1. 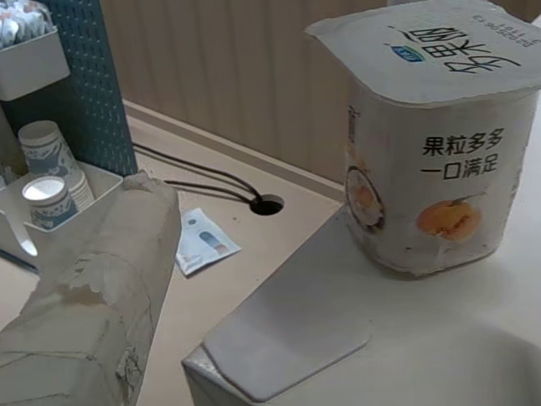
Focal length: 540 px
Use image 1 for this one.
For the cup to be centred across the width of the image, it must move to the right.
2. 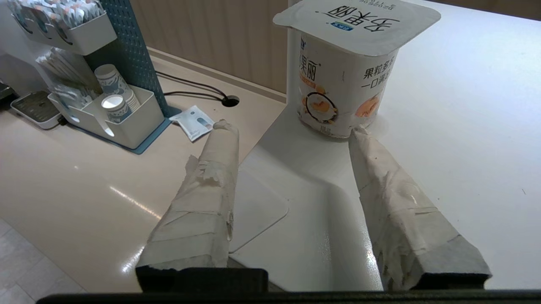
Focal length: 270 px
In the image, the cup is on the left.
